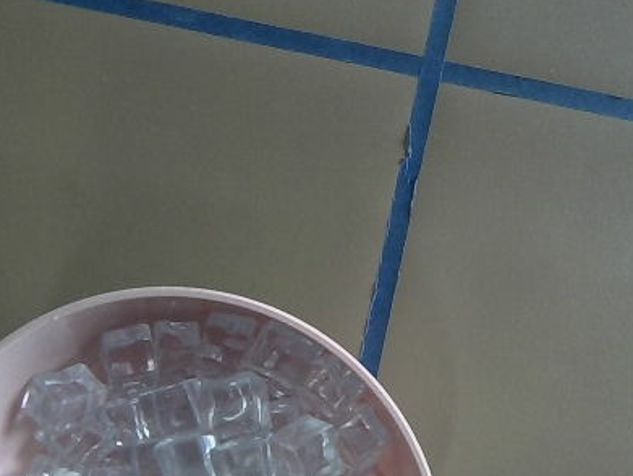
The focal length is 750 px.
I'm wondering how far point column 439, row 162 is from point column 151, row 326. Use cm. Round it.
about 15 cm

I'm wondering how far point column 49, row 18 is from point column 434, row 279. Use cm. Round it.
about 23 cm

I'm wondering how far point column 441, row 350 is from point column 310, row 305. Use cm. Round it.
about 7 cm

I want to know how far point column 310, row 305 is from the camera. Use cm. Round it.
about 37 cm

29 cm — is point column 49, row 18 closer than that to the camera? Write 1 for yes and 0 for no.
0

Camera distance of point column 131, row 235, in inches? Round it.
about 15 in

